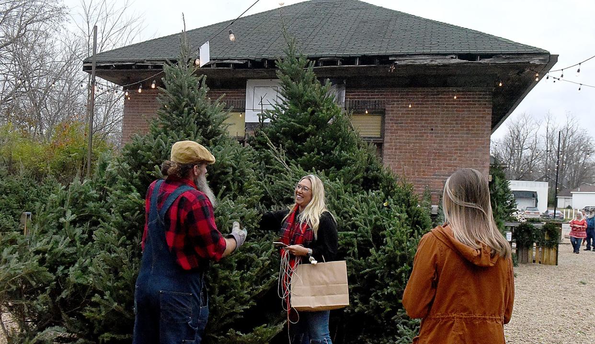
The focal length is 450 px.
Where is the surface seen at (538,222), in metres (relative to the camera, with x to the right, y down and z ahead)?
(7.72, 1.63, 14.26)

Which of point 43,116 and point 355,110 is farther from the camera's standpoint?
point 43,116

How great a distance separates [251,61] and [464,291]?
29.0 ft

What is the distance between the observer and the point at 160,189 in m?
2.80

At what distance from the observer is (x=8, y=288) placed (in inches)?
145

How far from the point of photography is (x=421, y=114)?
390 inches

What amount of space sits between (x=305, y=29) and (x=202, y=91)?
28.2ft

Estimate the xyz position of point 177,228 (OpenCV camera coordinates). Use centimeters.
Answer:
(-72, 34, 268)

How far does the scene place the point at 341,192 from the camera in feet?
17.1

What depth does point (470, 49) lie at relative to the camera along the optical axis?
30.2ft

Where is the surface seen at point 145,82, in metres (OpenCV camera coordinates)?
(-3.78, -2.25, 11.11)

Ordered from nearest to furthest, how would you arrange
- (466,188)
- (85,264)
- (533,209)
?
1. (466,188)
2. (85,264)
3. (533,209)

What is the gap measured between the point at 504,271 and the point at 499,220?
1064 centimetres

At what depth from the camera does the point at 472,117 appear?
9.64 metres

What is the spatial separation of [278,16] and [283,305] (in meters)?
12.2

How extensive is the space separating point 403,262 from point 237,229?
210 cm

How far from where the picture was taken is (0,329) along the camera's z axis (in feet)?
17.8

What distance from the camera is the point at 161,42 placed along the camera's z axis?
492 inches

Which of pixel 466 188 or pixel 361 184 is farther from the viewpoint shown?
pixel 361 184

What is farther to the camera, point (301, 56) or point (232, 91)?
point (232, 91)

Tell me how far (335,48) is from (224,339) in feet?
26.5

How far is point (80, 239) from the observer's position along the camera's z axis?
416 cm

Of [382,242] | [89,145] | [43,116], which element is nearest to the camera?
[382,242]
